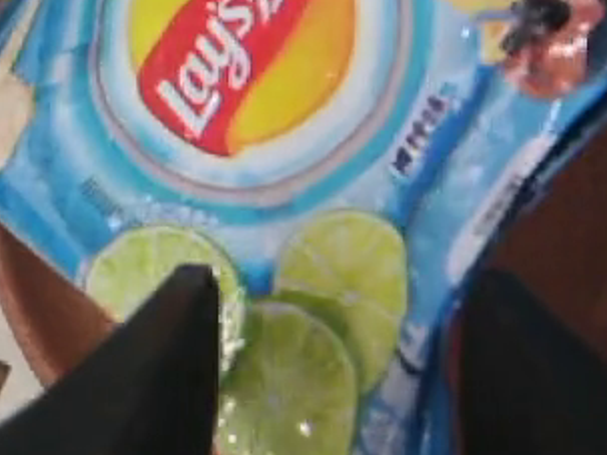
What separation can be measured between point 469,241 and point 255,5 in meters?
0.05

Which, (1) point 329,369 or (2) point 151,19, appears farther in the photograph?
(2) point 151,19

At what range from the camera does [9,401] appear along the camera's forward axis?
0.711 feet

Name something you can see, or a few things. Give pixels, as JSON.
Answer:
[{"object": "bag", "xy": [337, 33]}]

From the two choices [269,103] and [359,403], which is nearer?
[359,403]

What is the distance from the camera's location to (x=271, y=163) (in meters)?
0.13

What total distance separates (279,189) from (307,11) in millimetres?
28

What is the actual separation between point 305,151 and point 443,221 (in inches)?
0.85

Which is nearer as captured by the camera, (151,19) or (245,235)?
(245,235)

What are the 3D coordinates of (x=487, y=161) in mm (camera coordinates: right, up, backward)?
(22, 8, -115)

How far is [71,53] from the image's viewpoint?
15.5 centimetres

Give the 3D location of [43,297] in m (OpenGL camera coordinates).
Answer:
(-0.053, -0.014, -0.205)

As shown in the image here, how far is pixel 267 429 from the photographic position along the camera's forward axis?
122 mm

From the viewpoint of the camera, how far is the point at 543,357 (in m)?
0.10

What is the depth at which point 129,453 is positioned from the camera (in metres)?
0.09

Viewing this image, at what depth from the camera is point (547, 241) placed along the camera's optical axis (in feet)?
0.59

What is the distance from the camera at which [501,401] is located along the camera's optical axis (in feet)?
0.34
